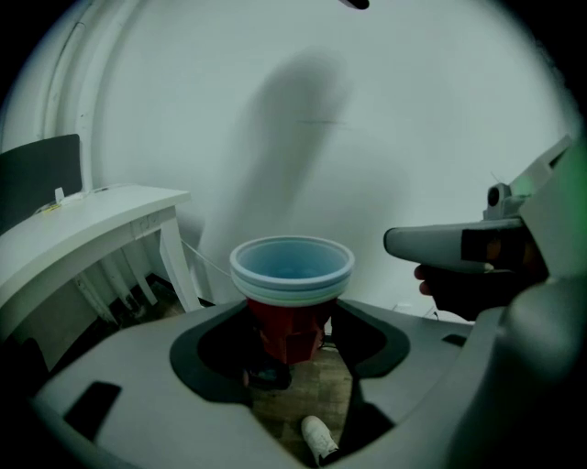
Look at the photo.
Prompt: How far is it from the point at <287, 260> over to the cups at <291, 275>? (Unit: inches) Tell me briefly.
Response: ~0.5 in

Prompt: If I'm looking through this camera, how far away is the cups at <291, 275>? (Unit: inches) Tell me briefly.
Response: Looks like 3.9 in.

Prompt: which one closer to camera, the white wall at <303, 110> or the point at <413, 303>? Tell me briefly.
Response: Closer: the white wall at <303, 110>

Prompt: I'm trying to figure out if the point at <287, 260> or the point at <407, 277> is closer to the camera. Which? Answer in a sentence.
Response: The point at <287, 260> is nearer the lens.

Prompt: In this photo, does the point at <215, 270> lie less than 9.5 in from the point the shot was taken from? (yes/no)
Response: no

